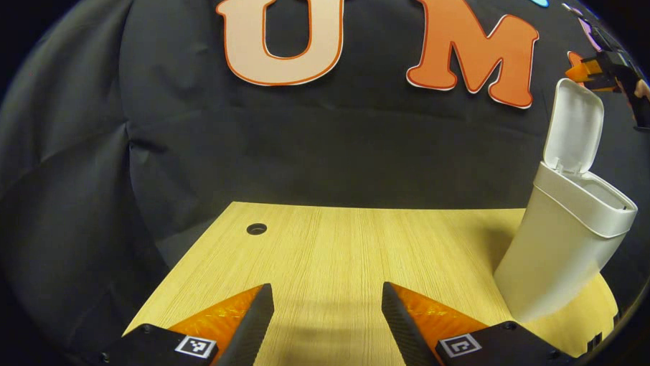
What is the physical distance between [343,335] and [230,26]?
687 mm

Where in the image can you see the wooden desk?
(328, 242)

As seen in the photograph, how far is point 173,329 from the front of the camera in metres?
0.069

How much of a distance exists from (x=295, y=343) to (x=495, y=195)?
2.126 ft

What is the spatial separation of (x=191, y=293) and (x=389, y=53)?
0.659m

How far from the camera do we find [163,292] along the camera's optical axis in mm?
330

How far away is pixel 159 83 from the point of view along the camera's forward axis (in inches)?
15.73

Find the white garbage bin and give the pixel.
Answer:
(557, 250)

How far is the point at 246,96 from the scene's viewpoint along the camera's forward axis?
45.5 cm

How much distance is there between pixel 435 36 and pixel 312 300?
0.617 m

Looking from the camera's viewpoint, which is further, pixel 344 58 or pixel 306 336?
pixel 344 58

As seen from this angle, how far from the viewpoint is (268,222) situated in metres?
0.559

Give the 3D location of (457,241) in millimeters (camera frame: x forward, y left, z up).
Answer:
(464, -314, -155)

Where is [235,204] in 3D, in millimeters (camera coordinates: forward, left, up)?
(636, 263, -71)

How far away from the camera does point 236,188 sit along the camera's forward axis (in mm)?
594

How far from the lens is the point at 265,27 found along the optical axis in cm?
35.7

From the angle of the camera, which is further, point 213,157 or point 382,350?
point 213,157

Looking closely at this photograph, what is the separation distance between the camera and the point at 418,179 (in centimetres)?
53.1

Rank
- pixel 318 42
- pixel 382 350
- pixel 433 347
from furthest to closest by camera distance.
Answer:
pixel 318 42 > pixel 382 350 > pixel 433 347
